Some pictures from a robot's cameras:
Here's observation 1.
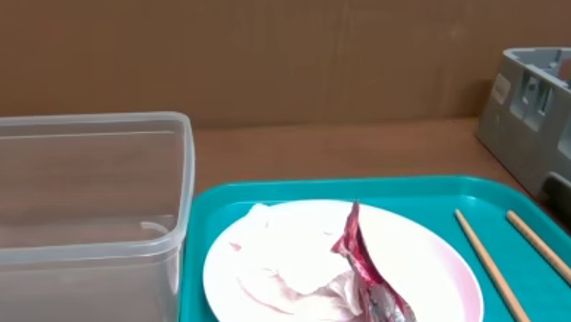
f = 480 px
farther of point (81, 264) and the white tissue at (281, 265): the white tissue at (281, 265)
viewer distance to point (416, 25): 23.8 inches
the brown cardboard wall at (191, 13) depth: 21.9 inches
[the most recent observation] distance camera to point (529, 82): 20.2 inches
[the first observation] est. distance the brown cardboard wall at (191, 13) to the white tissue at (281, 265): 13.2 inches
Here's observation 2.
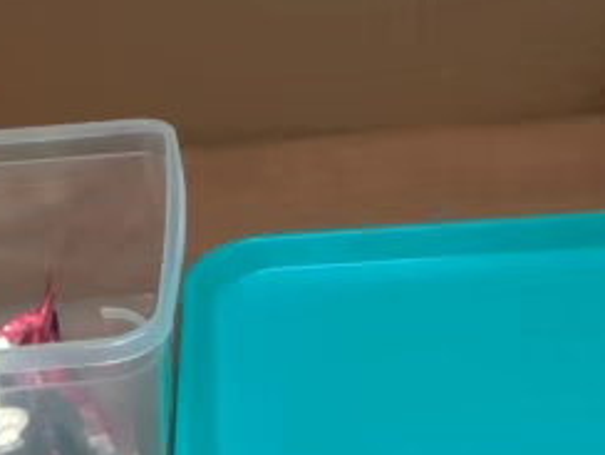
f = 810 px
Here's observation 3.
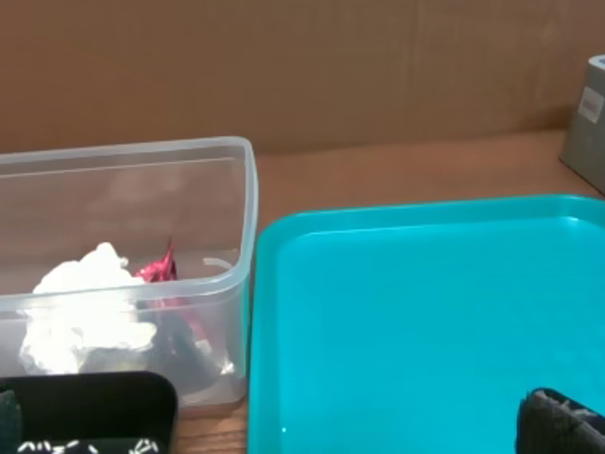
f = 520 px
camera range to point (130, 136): 24.1 inches
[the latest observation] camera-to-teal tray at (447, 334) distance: 13.5 inches
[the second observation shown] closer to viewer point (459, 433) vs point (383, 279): point (459, 433)
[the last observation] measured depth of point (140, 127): 23.9 inches
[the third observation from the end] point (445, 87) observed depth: 25.6 inches
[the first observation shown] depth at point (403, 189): 18.7 inches
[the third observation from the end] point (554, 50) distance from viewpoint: 22.7 inches
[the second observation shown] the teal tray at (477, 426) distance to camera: 13.6 inches
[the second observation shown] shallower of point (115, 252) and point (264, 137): point (115, 252)
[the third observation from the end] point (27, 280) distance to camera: 9.0 inches
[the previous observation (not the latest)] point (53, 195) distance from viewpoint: 15.6 inches
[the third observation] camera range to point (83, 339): 9.9 inches
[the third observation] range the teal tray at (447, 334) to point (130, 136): 17.3 inches
